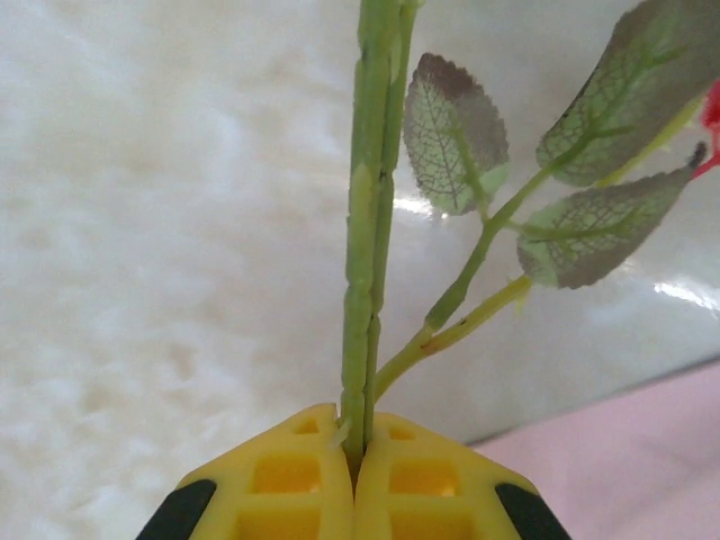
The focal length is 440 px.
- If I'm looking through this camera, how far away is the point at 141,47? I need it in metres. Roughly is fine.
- About 0.13 metres from the camera.
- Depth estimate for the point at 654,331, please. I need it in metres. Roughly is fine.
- Roughly 0.11 metres from the viewpoint.
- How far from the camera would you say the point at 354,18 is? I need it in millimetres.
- Its depth is about 112 millimetres.
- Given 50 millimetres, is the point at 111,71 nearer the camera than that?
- no
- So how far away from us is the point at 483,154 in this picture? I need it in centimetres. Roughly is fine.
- Somewhere near 11 centimetres.
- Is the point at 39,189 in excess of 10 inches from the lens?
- no
